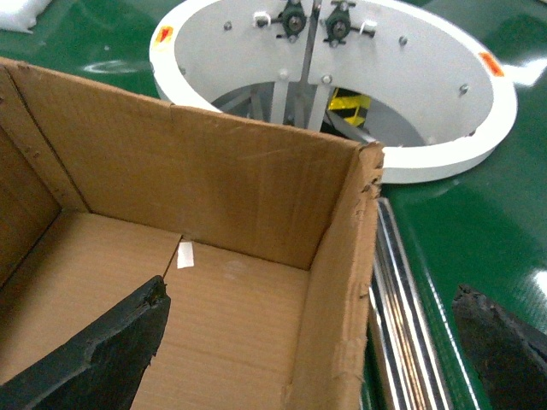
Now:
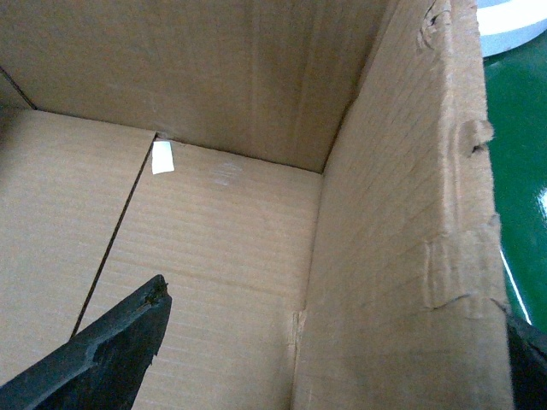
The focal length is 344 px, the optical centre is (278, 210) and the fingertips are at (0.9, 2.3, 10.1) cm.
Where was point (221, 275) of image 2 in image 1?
[226, 353]
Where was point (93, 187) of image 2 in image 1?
[131, 277]
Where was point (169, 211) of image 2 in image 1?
[188, 298]
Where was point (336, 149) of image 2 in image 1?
[318, 257]
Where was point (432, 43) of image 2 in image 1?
[354, 227]
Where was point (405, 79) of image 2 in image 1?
[345, 238]
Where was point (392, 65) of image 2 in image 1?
[343, 222]
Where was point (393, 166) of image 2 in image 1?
[335, 292]
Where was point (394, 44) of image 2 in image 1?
[345, 208]
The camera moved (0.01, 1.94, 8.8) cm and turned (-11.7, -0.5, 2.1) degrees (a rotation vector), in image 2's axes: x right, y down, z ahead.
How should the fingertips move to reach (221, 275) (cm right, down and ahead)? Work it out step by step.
Match in image 1: (226, 353)
Lens distortion: small
With the camera's turn undone = (226, 353) rotated by (11.7, 0.5, -2.1) degrees = (236, 278)
Parallax in x = 236 − 221 = 15 px
Pixels from centre = 236 − 278 = -42 px
Depth = (focal length × move right − pixels from centre × move ahead) ÷ parallax = (344 × 0.01 − (-42) × 8.8) ÷ 15 = (3.44 − (-369.6)) ÷ 15 = 373.04 ÷ 15 = 24.9 cm
Right of the camera = (x − centre x) × depth ÷ focal length = (221 − 278) × 24.9 ÷ 344 = -4.1 cm
Down from the camera = (y − centre y) × depth ÷ focal length = (275 − 210) × 24.9 ÷ 344 = 4.7 cm
Offset = (right, down, depth) − fingertips = (-4.1, 4.7, 24.9) − (0.9, 2.3, 10.1) = (-5.0, 2.4, 14.8) cm
Between the fingers? no
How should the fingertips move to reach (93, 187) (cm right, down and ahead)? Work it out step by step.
Match in image 1: (131, 277)
Lens distortion: small
With the camera's turn undone = (131, 277) rotated by (11.7, 0.5, -2.1) degrees = (139, 211)
Parallax in x = 139 − 93 = 46 px
Pixels from centre = 139 − 278 = -139 px
Depth = (focal length × move right − pixels from centre × move ahead) ÷ parallax = (344 × 0.01 − (-139) × 8.8) ÷ 46 = (3.44 − (-1223.2)) ÷ 46 = 1226.64 ÷ 46 = 26.7 cm
Right of the camera = (x − centre x) × depth ÷ focal length = (93 − 278) × 26.7 ÷ 344 = -14.4 cm
Down from the camera = (y − centre y) × depth ÷ focal length = (187 − 210) × 26.7 ÷ 344 = -1.8 cm
Offset = (right, down, depth) − fingertips = (-14.4, -1.8, 26.7) − (0.9, 2.3, 10.1) = (-15.3, -4.1, 16.6) cm
Between the fingers? no
